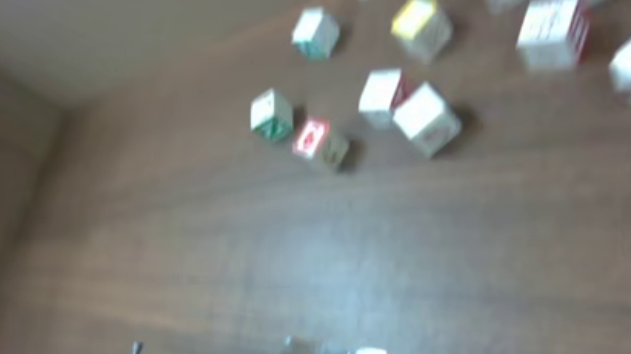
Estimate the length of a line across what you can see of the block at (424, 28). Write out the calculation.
Physical size ~ 4.4 cm
Opposite edges: (402, 9), (443, 45)
Size in the image = sqrt((443 - 402)**2 + (45 - 9)**2) = 55 px
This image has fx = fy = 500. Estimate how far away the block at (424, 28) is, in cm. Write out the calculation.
Distance from the camera = focal length * physical size / size in the image = 500 * 4.4 / 55 = 40.0 cm
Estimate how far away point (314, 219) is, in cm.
42.2
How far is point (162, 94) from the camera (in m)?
0.716
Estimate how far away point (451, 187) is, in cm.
34.6
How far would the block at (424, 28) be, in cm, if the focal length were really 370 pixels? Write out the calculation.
Distance from the camera = focal length * physical size / size in the image = 370 * 4.4 / 55 = 29.6 cm
